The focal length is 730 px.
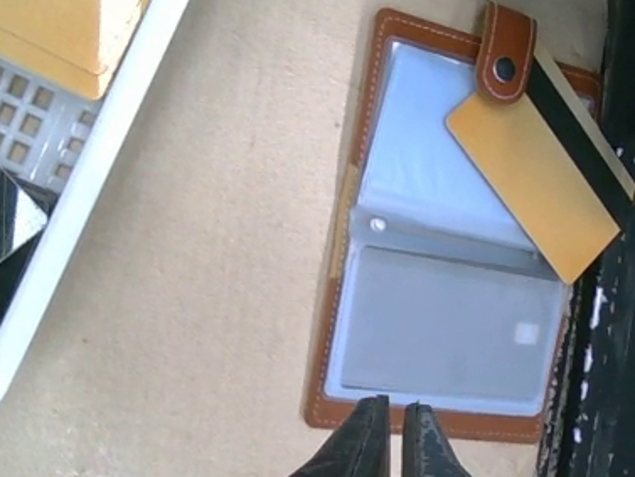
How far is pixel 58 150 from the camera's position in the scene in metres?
0.252

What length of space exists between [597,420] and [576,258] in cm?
7.7

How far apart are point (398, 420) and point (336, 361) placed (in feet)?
0.112

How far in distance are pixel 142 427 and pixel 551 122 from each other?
0.629 feet

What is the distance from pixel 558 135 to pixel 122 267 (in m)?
0.171

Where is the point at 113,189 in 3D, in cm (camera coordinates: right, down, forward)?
(-6.7, -1.6, 25.9)

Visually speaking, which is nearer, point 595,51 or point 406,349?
point 406,349

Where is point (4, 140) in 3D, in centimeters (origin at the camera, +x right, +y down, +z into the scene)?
(-9.7, -3.0, 24.8)

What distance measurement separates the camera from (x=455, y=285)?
0.277 metres

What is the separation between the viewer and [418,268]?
272 millimetres

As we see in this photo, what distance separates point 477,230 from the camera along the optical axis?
0.907 ft

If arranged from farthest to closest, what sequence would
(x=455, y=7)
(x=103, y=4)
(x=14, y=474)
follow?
(x=455, y=7), (x=14, y=474), (x=103, y=4)

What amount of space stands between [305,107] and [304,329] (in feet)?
0.268

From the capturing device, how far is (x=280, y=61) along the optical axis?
270 millimetres

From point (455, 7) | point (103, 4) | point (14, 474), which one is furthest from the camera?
point (455, 7)

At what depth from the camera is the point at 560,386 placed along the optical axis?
0.297 meters

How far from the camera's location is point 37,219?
222 mm

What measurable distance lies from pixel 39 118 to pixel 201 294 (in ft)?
0.250

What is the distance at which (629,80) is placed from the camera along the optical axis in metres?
0.267

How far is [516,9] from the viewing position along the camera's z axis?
0.288 meters

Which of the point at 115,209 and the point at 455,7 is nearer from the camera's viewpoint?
the point at 115,209

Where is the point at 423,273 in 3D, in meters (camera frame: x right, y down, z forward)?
(0.041, 0.014, 0.273)

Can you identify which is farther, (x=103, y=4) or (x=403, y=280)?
(x=403, y=280)
